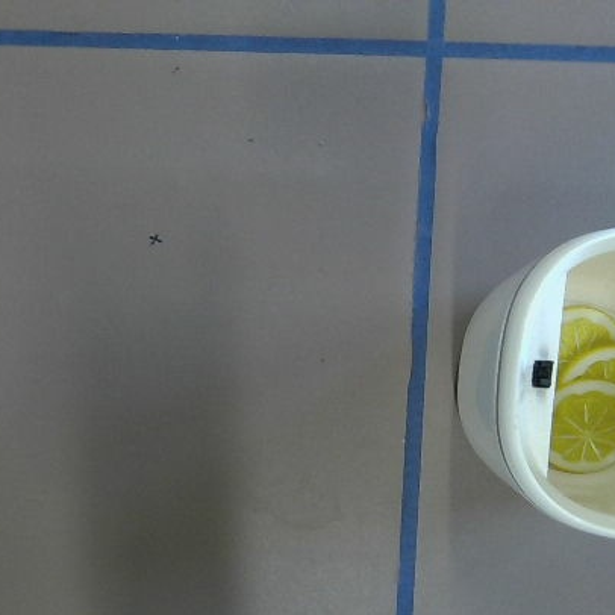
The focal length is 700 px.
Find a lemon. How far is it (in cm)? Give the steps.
Pixel: (593, 417)
Edge pixels: (594, 380), (594, 470)
Size in the image = 470 − 380 = 90 px
Actual size ≈ 5.4 cm
Distance from the camera = focal length × actual size ÷ size in the image = 700 × 5.4 ÷ 90 = 42.0 cm
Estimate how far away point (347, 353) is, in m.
0.433
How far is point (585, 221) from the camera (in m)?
0.427
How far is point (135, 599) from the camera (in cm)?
43.7
